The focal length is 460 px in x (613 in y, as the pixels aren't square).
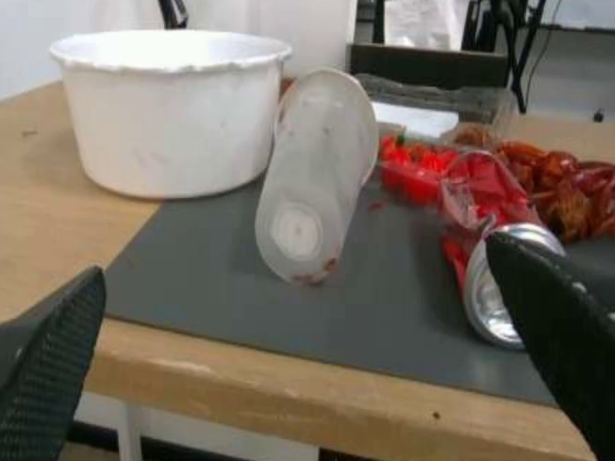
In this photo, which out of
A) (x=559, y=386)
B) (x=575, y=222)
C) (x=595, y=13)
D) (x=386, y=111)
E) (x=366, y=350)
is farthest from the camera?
(x=595, y=13)

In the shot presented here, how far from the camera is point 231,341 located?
0.250 meters

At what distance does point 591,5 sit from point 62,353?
9.394 feet

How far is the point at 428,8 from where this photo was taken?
736 mm

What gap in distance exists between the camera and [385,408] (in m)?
0.224

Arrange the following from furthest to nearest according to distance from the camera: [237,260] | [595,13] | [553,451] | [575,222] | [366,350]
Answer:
1. [595,13]
2. [575,222]
3. [237,260]
4. [366,350]
5. [553,451]

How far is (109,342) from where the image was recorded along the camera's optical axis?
0.238m

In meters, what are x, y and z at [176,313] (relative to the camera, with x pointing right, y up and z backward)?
(-0.077, -0.037, -0.263)

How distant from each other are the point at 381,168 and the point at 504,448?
0.257 metres

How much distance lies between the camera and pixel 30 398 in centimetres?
7.6

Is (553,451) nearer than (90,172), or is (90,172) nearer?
(553,451)

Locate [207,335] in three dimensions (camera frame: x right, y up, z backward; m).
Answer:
(-0.056, -0.044, -0.252)

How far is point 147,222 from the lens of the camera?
354 mm

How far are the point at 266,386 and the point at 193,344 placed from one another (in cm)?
4.7

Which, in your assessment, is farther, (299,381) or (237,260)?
(237,260)

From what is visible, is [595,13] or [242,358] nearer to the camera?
[242,358]

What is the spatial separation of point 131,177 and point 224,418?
0.208 meters

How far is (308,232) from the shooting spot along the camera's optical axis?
11.37 inches

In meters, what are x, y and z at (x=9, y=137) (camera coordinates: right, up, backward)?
(-0.341, 0.080, -0.488)

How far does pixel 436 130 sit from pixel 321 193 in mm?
281

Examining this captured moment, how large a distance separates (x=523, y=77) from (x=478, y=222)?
2780mm

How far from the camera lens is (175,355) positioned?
23.6cm

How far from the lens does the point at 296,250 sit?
0.291 m
